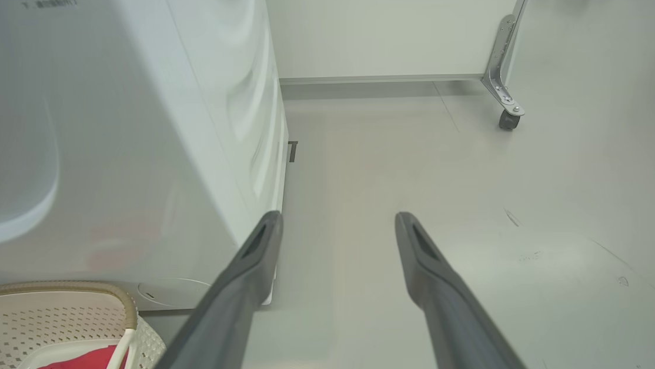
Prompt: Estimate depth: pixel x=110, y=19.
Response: 0.156 m

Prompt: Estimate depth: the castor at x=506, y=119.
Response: 0.741 m

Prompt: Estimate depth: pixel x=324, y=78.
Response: 0.832 m

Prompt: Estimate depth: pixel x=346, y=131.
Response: 0.790 m

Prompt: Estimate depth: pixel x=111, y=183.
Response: 0.232 m

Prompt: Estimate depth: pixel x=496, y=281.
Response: 0.454 m

